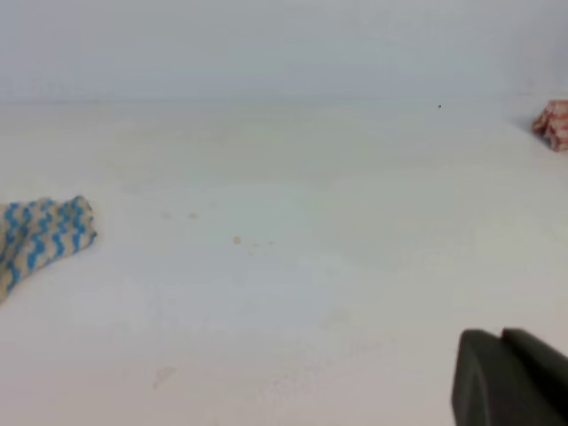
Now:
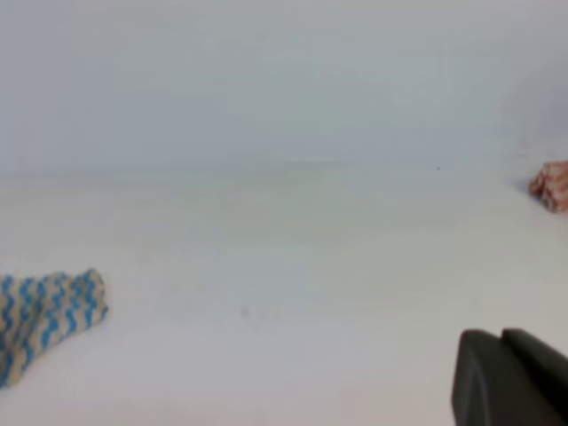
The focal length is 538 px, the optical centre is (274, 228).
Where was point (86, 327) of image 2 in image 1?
[74, 250]
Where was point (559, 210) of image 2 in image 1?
[561, 149]
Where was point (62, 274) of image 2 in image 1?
[49, 200]
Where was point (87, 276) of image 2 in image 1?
[74, 203]
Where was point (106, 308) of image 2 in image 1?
[94, 233]
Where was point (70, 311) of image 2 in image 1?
[57, 235]
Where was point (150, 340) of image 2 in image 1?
[139, 266]
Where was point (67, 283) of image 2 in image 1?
[54, 209]
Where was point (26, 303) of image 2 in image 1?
[11, 227]
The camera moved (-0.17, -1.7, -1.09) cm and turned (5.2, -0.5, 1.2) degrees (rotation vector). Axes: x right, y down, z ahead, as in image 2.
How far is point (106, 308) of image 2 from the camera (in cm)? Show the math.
Same point in image 1: (94, 233)
Lens distortion: small
With the camera's turn undone = (94, 233) rotated by (-5.2, 0.5, -1.2) degrees = (99, 286)
Disparity in y = 286 - 308 = -22 px
Pixels from centre = 286 - 228 = 58 px
Depth = (focal length × move down - pixels from centre × move ahead) / disparity = (538 × (-1.7) - 58 × (-1.09)) / (-22) = (-914.6 - (-63.22)) / (-22) = -851.38 / (-22) = 38.7 cm
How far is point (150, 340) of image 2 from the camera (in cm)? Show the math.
Same point in image 1: (139, 266)
Lens distortion: small
With the camera's turn undone = (139, 266) rotated by (-5.2, 0.5, -1.2) degrees = (144, 318)
Disparity in y = 318 - 340 = -22 px
Pixels from centre = 318 - 228 = 90 px
Depth = (focal length × move down - pixels from centre × move ahead) / disparity = (538 × (-1.7) - 90 × (-1.09)) / (-22) = (-914.6 - (-98.1)) / (-22) = -816.5 / (-22) = 37.1 cm
